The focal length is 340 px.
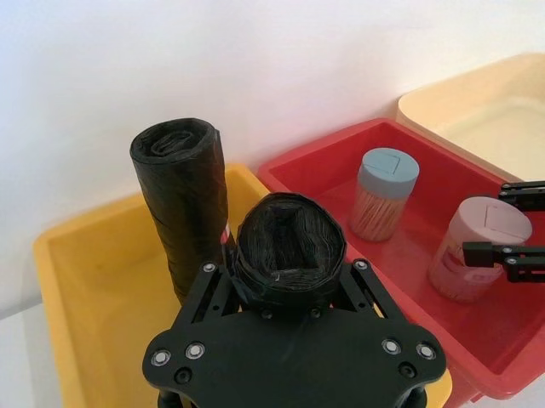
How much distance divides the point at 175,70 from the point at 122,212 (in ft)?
0.388

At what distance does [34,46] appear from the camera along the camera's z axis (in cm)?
18.2

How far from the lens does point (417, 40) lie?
39.6 cm

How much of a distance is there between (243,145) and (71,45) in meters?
0.156

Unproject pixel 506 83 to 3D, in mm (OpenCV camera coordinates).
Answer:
(390, -203, 551)

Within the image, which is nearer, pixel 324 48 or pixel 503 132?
pixel 324 48

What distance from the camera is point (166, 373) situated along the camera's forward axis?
103 mm

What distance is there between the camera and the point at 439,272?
286 millimetres

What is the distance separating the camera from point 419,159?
362mm

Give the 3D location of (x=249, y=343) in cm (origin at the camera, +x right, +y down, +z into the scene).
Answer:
(-0.7, 4.7, 11.2)

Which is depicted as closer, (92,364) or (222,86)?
(92,364)

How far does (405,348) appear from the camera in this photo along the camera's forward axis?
10.9 centimetres

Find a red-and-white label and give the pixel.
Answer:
[226,234]

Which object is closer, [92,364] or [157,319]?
[92,364]

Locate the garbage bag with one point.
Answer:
(289, 250)

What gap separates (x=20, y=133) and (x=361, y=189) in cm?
26.3

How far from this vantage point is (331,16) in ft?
0.980

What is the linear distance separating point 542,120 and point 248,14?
53.4 centimetres

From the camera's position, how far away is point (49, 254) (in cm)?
24.5
